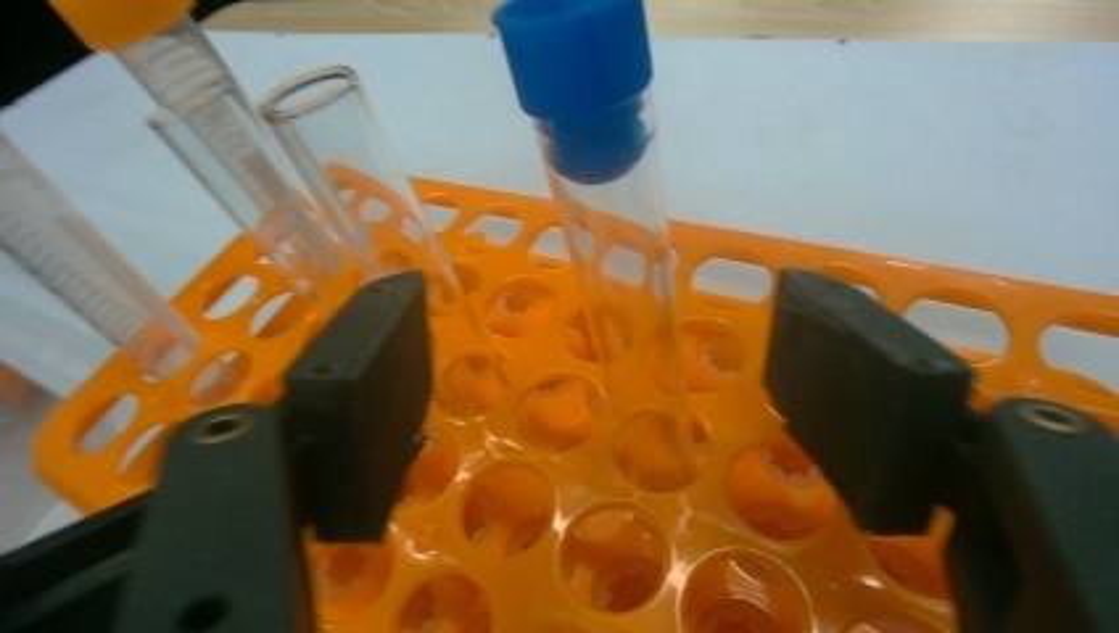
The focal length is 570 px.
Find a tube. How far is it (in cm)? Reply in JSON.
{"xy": [48, 238], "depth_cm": 12.4}
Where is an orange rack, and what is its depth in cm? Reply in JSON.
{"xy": [534, 547], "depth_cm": 10.2}
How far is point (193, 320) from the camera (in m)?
0.16
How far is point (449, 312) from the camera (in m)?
0.14
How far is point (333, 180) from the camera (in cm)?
8.9
